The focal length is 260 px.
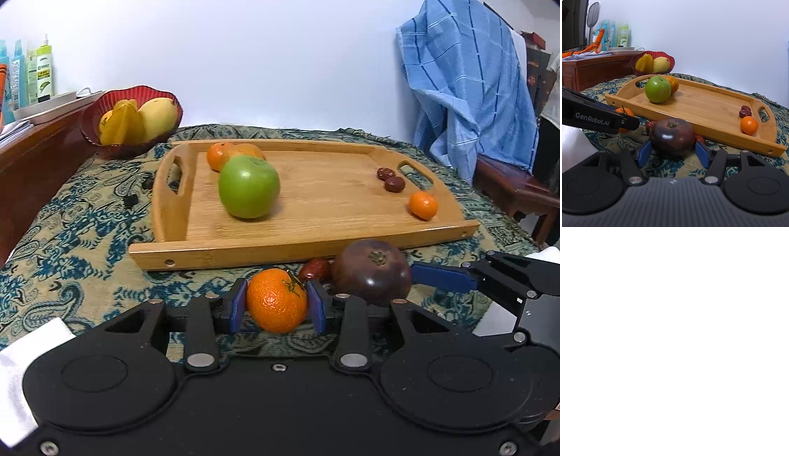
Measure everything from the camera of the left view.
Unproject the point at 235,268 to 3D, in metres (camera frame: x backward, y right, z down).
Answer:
(-0.216, -0.036, 0.040)

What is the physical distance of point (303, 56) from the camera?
63.6cm

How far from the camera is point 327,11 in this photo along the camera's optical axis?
0.563 m

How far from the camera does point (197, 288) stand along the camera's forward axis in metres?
0.196

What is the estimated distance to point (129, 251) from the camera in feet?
0.592

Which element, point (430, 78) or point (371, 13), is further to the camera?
point (430, 78)

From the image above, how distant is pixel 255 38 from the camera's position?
58.5 centimetres

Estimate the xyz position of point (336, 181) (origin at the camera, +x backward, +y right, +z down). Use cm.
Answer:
(-35.1, 7.9, -5.4)

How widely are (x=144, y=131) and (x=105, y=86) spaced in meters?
0.358

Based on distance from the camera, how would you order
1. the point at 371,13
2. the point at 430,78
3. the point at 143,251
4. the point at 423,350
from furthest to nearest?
the point at 430,78
the point at 371,13
the point at 143,251
the point at 423,350

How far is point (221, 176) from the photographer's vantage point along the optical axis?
9.26 inches

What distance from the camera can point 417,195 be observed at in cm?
28.3

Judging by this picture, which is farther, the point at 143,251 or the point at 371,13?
the point at 371,13

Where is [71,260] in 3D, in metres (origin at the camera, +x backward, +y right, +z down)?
(-0.198, -0.208, 0.039)

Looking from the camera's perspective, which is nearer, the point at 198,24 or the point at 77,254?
the point at 77,254

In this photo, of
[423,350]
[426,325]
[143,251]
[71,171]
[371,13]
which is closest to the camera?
[423,350]

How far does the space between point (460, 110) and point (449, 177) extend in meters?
0.253

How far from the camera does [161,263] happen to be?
7.55 inches

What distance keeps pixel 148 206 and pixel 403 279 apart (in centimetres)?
26.9

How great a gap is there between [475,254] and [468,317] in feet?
0.356

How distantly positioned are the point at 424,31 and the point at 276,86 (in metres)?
0.550

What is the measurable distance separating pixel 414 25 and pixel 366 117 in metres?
0.376

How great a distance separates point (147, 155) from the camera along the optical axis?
16.43 inches
